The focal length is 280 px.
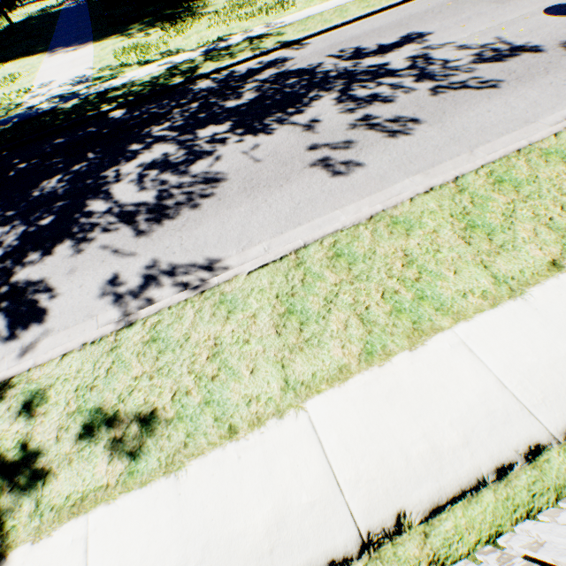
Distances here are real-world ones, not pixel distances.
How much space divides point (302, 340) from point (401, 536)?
1.82 metres

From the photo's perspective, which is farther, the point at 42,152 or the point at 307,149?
the point at 42,152

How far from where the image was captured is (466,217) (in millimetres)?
3867

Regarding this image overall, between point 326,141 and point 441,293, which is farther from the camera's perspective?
point 326,141

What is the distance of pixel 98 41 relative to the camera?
671 inches

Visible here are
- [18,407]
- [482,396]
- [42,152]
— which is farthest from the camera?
[42,152]

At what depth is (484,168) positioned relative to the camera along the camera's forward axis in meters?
4.37

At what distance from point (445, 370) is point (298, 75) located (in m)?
8.78

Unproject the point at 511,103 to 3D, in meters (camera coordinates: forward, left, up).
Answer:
(5.45, -4.41, 3.47)

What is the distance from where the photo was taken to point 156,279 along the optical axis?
4430 millimetres

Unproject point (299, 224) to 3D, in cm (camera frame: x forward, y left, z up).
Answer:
(457, -26, 95)

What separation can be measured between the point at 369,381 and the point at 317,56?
10028mm

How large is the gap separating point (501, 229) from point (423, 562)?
3.64 meters

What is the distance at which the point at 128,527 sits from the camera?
2523 millimetres

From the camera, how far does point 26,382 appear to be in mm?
3611

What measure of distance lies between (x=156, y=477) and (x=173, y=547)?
0.58 m

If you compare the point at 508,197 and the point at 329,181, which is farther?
the point at 329,181

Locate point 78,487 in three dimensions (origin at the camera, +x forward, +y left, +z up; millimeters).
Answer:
(2783, 2013, -2013)

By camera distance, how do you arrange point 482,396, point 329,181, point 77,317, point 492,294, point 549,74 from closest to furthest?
1. point 482,396
2. point 492,294
3. point 77,317
4. point 329,181
5. point 549,74

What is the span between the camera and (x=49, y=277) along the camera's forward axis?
4.92 m

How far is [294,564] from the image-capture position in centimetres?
219

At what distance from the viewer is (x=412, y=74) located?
22.6ft

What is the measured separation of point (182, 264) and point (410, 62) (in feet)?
25.7
